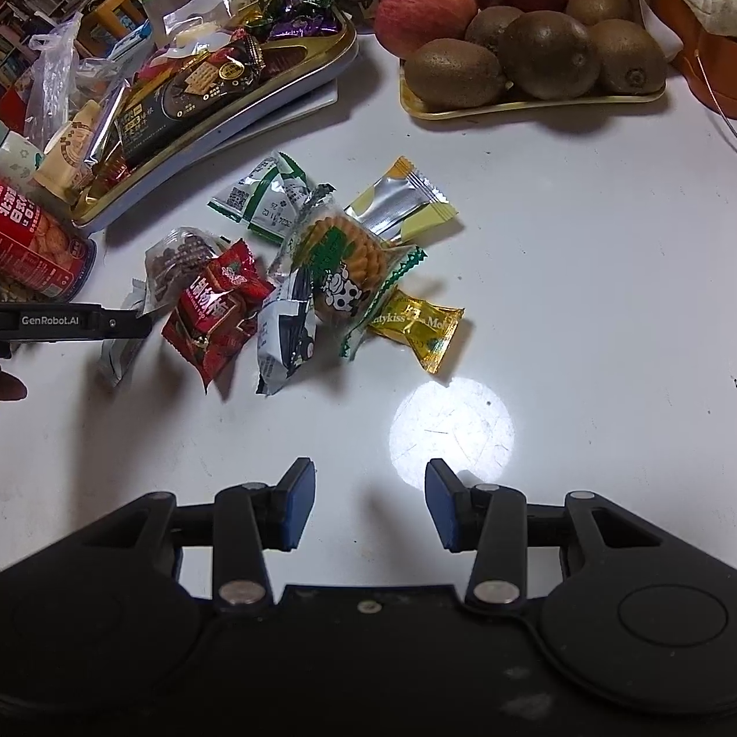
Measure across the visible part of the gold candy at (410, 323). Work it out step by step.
Real size ≈ 3.8 cm
Endpoints: (381, 310), (450, 342)
Apparent size = √((450 − 381)² + (342 − 310)²) = 76 px
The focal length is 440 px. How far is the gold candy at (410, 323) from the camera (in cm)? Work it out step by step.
Distance from the camera = focal length × real size / apparent size = 440 × 3.8 / 76 = 22.0 cm
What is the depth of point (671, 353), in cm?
17.3
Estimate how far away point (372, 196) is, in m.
0.237
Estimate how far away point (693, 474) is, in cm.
15.4
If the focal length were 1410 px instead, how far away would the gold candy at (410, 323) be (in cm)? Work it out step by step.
Distance from the camera = focal length × real size / apparent size = 1410 × 3.8 / 76 = 70.5 cm
